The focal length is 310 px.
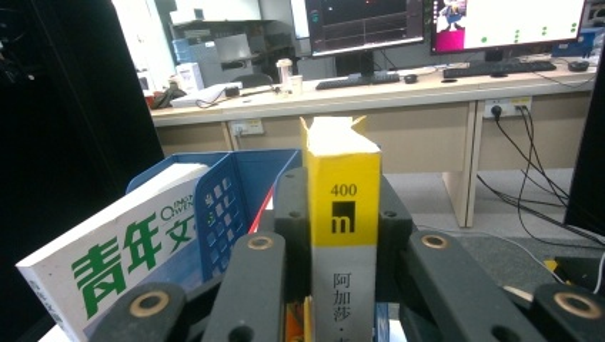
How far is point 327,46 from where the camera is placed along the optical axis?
5.761 feet

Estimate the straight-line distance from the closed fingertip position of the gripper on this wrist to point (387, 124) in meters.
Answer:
1.407

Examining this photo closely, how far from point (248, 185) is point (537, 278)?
1.426 m

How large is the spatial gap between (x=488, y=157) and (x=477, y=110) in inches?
9.59

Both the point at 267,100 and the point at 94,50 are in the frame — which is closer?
the point at 94,50

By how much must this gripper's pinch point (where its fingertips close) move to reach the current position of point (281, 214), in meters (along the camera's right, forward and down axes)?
(-0.014, -0.034, 0.004)

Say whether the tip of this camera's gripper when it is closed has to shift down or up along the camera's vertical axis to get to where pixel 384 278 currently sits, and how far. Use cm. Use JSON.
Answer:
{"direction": "down", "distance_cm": 2.1}

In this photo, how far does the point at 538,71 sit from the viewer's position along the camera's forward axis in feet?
4.317

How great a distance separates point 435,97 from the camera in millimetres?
1331

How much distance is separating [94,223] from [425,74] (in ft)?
5.453

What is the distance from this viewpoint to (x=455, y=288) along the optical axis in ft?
0.184

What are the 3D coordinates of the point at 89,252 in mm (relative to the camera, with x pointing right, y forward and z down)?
(-179, 259, 68)

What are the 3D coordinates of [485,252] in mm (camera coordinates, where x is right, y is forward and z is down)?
(851, 1429, 377)

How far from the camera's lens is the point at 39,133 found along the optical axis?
122.5 cm

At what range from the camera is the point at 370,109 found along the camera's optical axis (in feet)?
4.663

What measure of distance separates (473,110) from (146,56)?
4.015 metres

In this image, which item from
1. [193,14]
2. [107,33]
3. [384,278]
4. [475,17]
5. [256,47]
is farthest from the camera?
[256,47]

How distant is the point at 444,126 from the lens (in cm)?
139.4

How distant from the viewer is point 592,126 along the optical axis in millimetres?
1031

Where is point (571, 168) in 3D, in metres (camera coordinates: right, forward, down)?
(1.177, 1.345, -0.014)

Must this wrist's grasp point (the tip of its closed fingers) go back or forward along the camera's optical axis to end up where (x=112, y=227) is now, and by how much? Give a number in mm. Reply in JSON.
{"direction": "forward", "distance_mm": 161}

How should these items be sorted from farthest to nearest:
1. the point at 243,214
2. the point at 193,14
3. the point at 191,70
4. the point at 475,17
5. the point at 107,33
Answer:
the point at 193,14 → the point at 191,70 → the point at 475,17 → the point at 107,33 → the point at 243,214

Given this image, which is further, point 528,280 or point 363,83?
point 363,83

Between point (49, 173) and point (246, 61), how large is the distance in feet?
13.545

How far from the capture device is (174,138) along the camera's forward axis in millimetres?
1762

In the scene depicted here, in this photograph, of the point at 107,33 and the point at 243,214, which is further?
the point at 107,33

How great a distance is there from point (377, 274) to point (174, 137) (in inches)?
72.79
